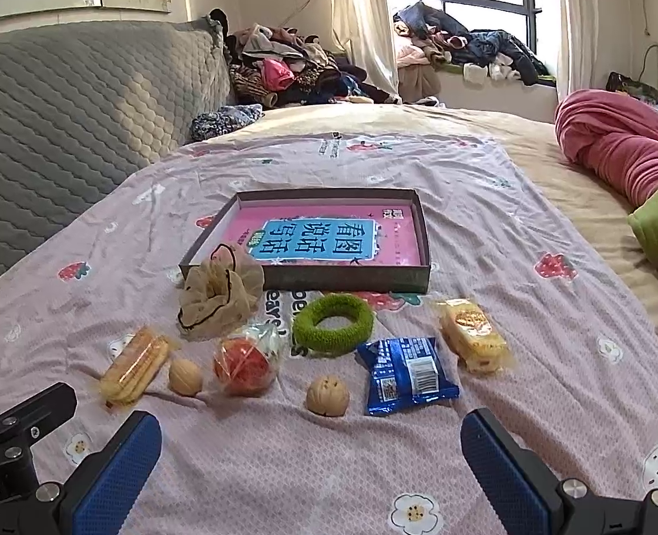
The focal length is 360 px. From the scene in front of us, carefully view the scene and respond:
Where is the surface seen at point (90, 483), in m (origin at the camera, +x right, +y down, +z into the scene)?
(-0.057, 0.050, 0.061)

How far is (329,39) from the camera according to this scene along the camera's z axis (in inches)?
91.10

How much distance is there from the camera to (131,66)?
38.25 inches

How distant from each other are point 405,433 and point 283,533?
110mm

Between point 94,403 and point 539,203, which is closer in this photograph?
point 94,403

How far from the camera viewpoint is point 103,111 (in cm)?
85.2

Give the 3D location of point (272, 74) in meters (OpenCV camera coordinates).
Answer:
(-0.288, -1.044, 1.724)

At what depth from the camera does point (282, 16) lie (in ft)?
7.427

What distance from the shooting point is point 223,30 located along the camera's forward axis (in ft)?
5.585

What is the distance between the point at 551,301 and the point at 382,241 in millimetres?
238

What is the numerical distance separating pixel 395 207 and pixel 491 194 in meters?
0.199

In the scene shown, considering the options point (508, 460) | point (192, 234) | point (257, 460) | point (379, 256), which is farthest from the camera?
point (192, 234)

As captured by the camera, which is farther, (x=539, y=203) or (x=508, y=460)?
(x=539, y=203)

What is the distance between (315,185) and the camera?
64.6 cm

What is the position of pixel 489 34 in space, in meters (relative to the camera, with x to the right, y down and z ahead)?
(1.342, -1.992, 2.349)

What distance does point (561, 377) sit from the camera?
25.7cm

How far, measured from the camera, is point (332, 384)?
25.9cm

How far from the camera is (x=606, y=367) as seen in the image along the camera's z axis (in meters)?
0.258

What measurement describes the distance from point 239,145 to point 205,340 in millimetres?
783

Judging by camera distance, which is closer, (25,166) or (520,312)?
(520,312)

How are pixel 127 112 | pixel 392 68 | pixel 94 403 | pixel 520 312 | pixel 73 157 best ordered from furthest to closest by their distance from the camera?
pixel 392 68, pixel 127 112, pixel 73 157, pixel 520 312, pixel 94 403

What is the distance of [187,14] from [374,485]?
2.344 m

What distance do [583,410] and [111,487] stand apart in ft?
1.033
